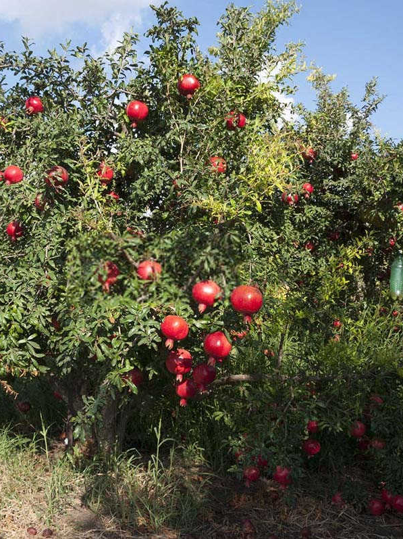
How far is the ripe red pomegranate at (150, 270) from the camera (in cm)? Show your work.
Opposite edges: (136, 270), (162, 270)
Actual span ≈ 12.5 cm
Span in the image = 162 - 136 = 26 px
Focal length ≈ 490 px
Distance from the camera = focal length · actual span / span in the image = 490 · 12.5 / 26 = 235.6 cm
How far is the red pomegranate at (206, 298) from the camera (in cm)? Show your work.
Opposite edges: (201, 280), (212, 306)
Actual span ≈ 12.9 cm
Span in the image = √((212 - 201)² + (306 - 280)²) = 28 px
Distance from the camera = focal length · actual span / span in the image = 490 · 12.9 / 28 = 225.8 cm
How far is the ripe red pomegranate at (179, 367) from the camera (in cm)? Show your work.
Opposite edges: (188, 351), (169, 372)
Actual span ≈ 16.0 cm
Span in the image = √((188 - 169)² + (372 - 351)²) = 28 px
Distance from the camera = focal length · actual span / span in the image = 490 · 16.0 / 28 = 280.0 cm
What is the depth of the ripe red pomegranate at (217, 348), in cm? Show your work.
Opposite edges: (217, 331), (217, 361)
Actual span ≈ 15.4 cm
Span in the image = 361 - 331 = 30 px
Distance from the camera = focal length · actual span / span in the image = 490 · 15.4 / 30 = 251.5 cm
